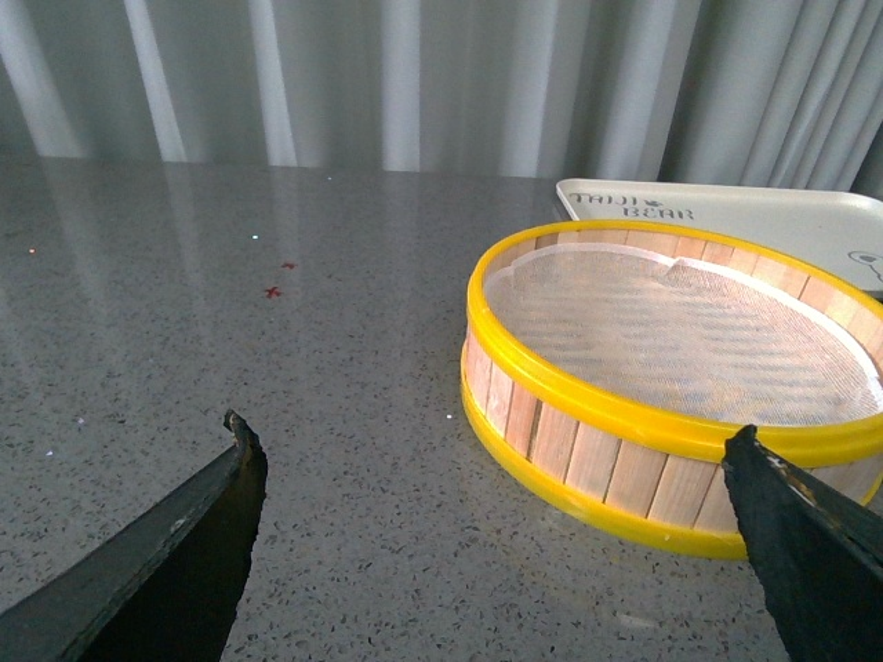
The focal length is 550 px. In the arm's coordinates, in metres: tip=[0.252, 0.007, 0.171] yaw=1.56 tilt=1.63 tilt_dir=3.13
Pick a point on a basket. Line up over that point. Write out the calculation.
Basket: pixel (627, 462)
Spot straight below the gripper: below the image
Error right in the image ≈ 0.066 m
Error up in the image ≈ 0.090 m
Image right, in the arm's axes = (cos(yaw), sin(yaw)) = (cos(1.56), sin(1.56)) = (0.011, 1.000)
Image up, in the arm's axes = (-sin(yaw), cos(yaw)) = (-1.000, 0.011)
Move = error right × image right + error up × image up = 0.066 × (0.011, 1.000) + 0.090 × (-1.000, 0.011) = (-0.089, 0.067) m
Goal = tip + move = (0.252, 0.007) + (-0.089, 0.067) = (0.163, 0.074) m
Length of the move = √((-0.089)² + 0.067²) = 0.111 m
Lined up before moving (within 0.02 m)? 0.111 ≥ 0.02, so no
